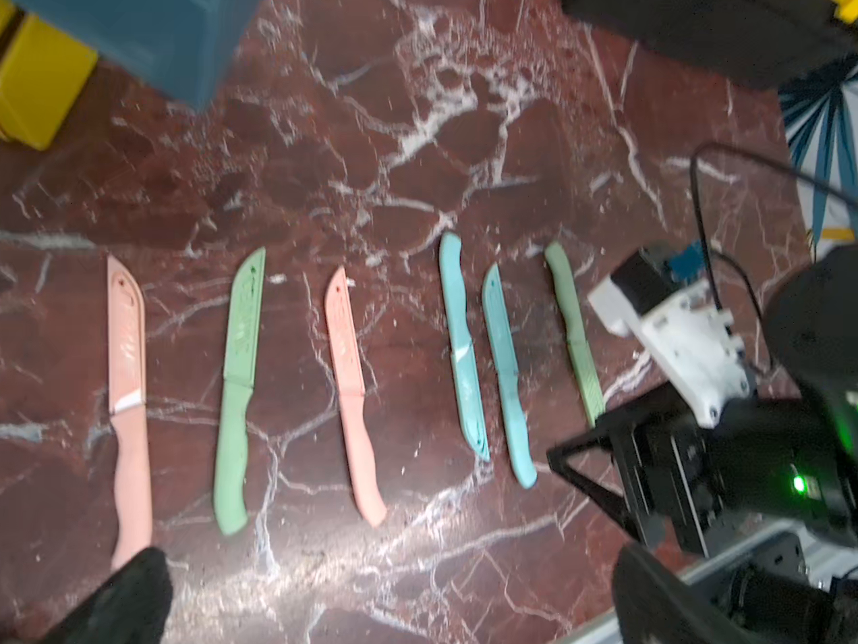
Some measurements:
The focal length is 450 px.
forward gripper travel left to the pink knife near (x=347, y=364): 21.0 cm
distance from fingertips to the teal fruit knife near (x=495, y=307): 30.7 cm
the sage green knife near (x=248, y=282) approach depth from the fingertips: 21.6 cm
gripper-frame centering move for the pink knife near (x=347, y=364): left: 3.0 cm, down: 9.2 cm
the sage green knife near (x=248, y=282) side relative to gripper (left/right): left
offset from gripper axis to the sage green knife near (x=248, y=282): left: 9.4 cm, down: 3.5 cm
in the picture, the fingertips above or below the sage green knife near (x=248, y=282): below
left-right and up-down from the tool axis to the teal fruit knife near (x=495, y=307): right: 9.1 cm, down: 8.5 cm
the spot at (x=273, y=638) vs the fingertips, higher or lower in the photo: lower
